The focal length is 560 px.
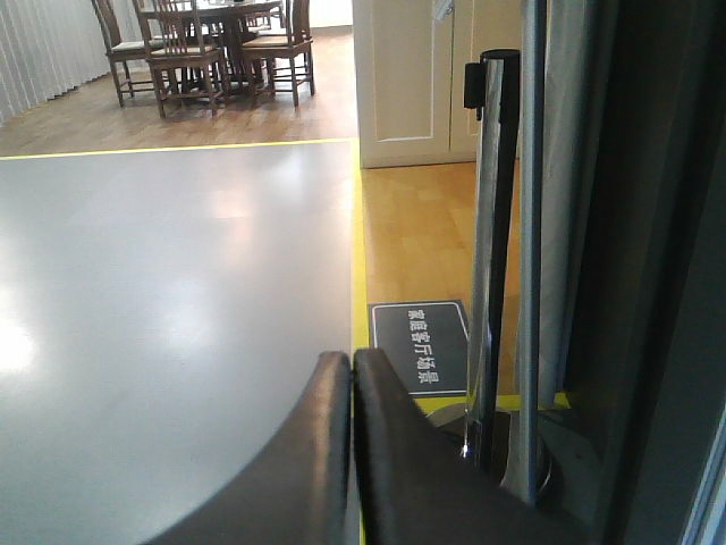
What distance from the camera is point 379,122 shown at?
2899 mm

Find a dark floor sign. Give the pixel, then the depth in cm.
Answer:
[423, 346], 145.6 cm

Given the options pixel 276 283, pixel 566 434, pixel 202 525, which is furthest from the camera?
pixel 276 283

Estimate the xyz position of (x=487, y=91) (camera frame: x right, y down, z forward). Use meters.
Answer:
(0.230, -0.264, 0.932)

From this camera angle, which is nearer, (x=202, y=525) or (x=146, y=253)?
(x=202, y=525)

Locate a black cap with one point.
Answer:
(500, 55)

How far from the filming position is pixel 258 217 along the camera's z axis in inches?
97.55

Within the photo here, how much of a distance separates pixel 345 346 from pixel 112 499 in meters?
0.612

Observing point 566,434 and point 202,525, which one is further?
point 566,434

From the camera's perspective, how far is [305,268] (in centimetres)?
192.0

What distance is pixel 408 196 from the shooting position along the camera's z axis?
2.560m

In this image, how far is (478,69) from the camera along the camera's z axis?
926 mm

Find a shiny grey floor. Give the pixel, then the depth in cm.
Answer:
[170, 283], 193.1 cm

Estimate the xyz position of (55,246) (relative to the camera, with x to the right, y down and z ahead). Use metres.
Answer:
(-1.180, -0.014, 2.262)

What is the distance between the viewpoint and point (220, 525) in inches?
2.39

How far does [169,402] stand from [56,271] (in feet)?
3.051

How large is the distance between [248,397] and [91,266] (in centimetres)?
107.0

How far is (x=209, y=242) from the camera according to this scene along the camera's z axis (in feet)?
7.299

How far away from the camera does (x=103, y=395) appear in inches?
55.49

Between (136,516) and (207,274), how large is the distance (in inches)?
36.46
